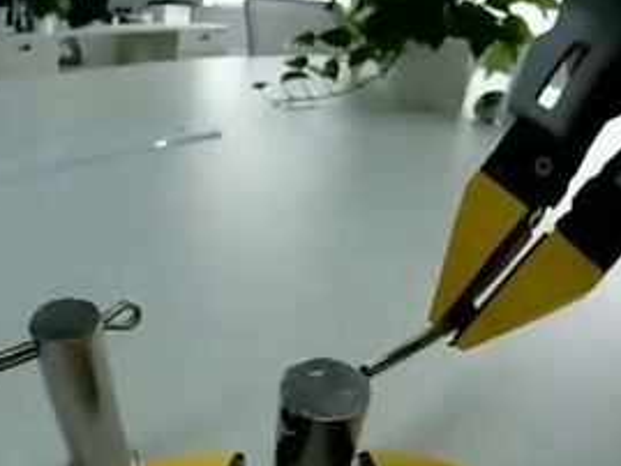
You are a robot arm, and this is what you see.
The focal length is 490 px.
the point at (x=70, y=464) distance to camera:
137 millimeters
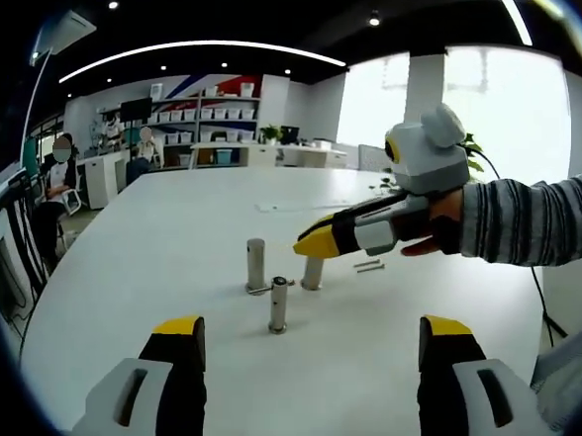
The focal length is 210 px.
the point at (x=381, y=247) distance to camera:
187 millimeters
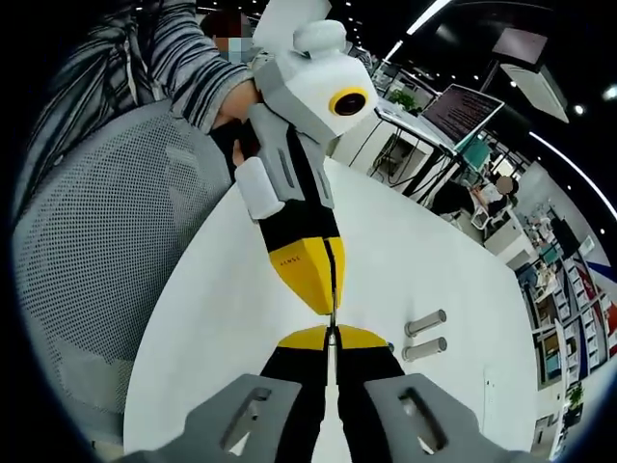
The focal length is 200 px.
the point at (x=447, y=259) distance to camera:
424 millimeters
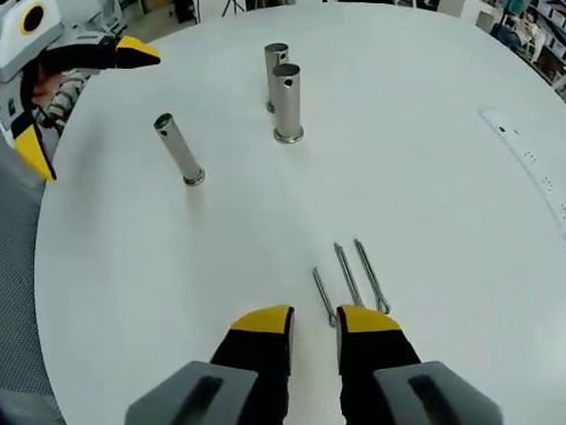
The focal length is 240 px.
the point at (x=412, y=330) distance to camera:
125 millimeters
